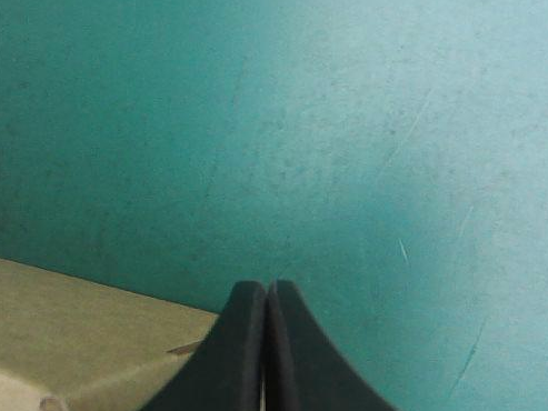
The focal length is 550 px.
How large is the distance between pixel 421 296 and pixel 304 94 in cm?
11.1

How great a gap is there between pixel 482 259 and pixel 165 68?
0.182 meters

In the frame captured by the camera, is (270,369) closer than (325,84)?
Yes

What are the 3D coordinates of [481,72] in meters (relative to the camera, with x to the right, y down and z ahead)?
(0.094, -0.060, 0.250)

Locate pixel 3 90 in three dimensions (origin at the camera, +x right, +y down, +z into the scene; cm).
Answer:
(-15.1, -6.4, 30.3)

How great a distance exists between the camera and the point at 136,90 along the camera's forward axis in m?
0.286

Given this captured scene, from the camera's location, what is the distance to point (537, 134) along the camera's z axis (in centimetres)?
24.8

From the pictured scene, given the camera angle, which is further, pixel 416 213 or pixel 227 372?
pixel 416 213

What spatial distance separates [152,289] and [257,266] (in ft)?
0.193

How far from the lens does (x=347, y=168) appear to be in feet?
0.876

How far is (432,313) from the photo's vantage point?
0.863 ft

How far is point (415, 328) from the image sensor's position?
26.5cm

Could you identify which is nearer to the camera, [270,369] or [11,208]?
[270,369]

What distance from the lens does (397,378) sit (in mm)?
268

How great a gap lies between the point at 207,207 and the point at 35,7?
14.7cm

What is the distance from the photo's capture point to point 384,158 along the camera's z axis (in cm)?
26.3

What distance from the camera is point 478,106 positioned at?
0.252m

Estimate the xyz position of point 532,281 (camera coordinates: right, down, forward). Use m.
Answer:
(0.115, 0.034, 0.253)

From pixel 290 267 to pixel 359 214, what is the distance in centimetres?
4.3

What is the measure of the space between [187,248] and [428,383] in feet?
0.439

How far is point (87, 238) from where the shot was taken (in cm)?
29.9
